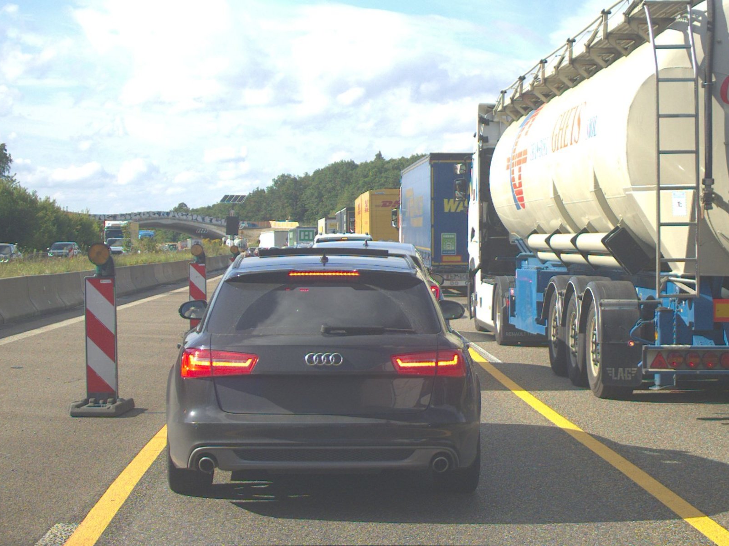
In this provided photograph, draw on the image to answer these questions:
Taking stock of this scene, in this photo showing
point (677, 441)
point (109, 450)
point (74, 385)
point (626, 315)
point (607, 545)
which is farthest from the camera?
point (74, 385)

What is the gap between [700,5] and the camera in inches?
521

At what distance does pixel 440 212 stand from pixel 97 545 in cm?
3511

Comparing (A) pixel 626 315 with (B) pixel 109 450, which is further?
(A) pixel 626 315

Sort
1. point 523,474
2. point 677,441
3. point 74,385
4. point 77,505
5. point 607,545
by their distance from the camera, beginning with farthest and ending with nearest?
point 74,385 > point 677,441 > point 523,474 > point 77,505 > point 607,545

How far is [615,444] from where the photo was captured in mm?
12069

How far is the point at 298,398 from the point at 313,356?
254mm

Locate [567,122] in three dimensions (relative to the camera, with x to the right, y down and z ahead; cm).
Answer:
(235, -173, 1801)

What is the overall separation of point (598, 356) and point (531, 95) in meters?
6.98

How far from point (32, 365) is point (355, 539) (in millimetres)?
11769

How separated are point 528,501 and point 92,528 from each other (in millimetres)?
2583

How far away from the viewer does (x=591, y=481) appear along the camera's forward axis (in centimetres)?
1019

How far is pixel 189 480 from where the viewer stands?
29.2 ft

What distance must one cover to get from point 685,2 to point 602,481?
15.7 ft

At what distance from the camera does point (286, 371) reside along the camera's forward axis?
849cm

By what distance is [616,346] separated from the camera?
14.8 metres

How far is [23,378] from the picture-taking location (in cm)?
1732

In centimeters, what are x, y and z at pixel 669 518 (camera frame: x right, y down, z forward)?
(170, 137, 875)

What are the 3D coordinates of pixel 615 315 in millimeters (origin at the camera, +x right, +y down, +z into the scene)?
(2402, 404, 14944)

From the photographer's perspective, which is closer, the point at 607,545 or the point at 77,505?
the point at 607,545

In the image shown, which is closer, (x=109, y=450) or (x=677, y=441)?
(x=109, y=450)

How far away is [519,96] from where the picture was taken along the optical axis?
23174 millimetres

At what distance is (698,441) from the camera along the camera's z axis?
12384 millimetres
